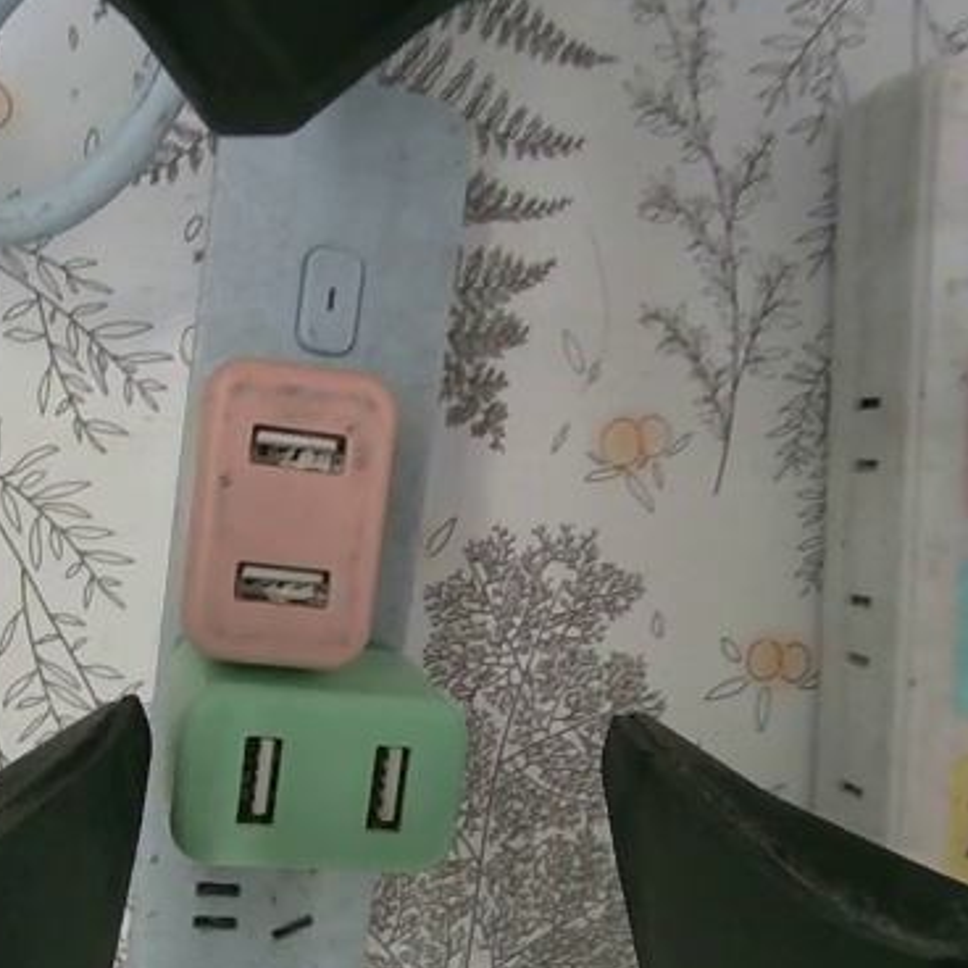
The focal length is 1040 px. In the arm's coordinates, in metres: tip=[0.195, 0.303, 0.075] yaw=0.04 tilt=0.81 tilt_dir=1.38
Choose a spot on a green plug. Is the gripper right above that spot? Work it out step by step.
Green plug: pixel (316, 782)
Going straight down, the gripper lands at: (374, 731)
Error right in the image ≈ -0.010 m
Error up in the image ≈ -0.005 m
Image right, in the arm's axes = (cos(yaw), sin(yaw)) = (cos(0.04), sin(0.04)) = (0.999, 0.040)
Image up, in the arm's axes = (-sin(yaw), cos(yaw)) = (-0.040, 0.999)
Move = error right * image right + error up * image up = -0.010 * (0.999, 0.040) + (-0.005) * (-0.040, 0.999) = (-0.010, -0.005) m
Target = tip + move = (0.195, 0.303) + (-0.010, -0.005) = (0.185, 0.298) m
Length of the move = sqrt((-0.010)^2 + (-0.005)^2) = 0.011 m
Lined up (within 0.02 m)? 0.011 < 0.02, so yes
